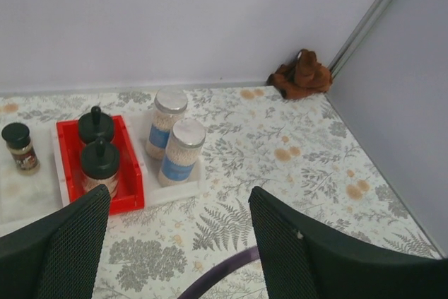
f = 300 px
Looking at this photo, what's the depth of the black-capped jar located at (15,131)? Tell me briefly.
The camera sees the black-capped jar located at (15,131) at a depth of 48.1 cm.
7 cm of clearance, enough for the black-capped jar located at (15,131)?
yes
How far into the scene is the red tray located at (128,201), counting from the camera? Tell me briefly.
The range from the camera to the red tray located at (128,201) is 52.2 cm.
Using depth, how far is the red tray located at (128,201) from the black-capped jar located at (15,131)? Tell me briefly.
Straight-line distance, the red tray located at (128,201) to the black-capped jar located at (15,131): 21.2 cm.
